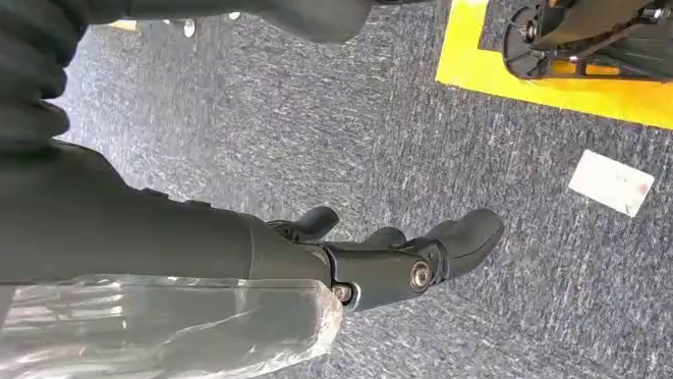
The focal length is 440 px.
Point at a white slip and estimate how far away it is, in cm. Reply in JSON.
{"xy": [611, 181], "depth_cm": 53.3}
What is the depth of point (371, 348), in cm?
78.3
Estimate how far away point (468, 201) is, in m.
0.653
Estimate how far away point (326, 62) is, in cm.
82.1
